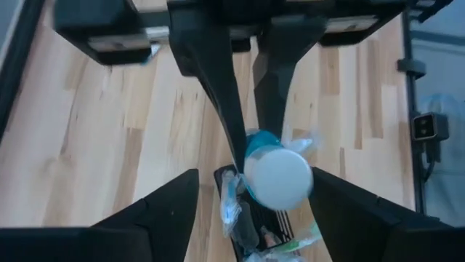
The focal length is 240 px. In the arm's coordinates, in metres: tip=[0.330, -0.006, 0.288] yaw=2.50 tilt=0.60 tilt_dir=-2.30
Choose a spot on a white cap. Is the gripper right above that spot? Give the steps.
White cap: at (280, 178)
Spot straight below the gripper: (255, 174)
Offset right in the image: about 0.006 m
Offset up in the image: about -0.003 m
Image right, in the arm's axes = (cos(yaw), sin(yaw)) = (cos(2.50), sin(2.50)) = (-0.801, 0.598)
Image up, in the arm's axes = (-sin(yaw), cos(yaw)) = (-0.598, -0.801)
Move = offset right * image right + offset up * image up = 0.006 * (-0.801, 0.598) + (-0.003) * (-0.598, -0.801) = (-0.003, 0.006) m
Target = tip + move = (0.330, -0.006) + (-0.003, 0.006) = (0.327, 0.000) m
Distance to move = sqrt((-0.003)^2 + 0.006^2) = 0.007 m
Lined up (within 0.02 m)? 0.007 < 0.02, so yes
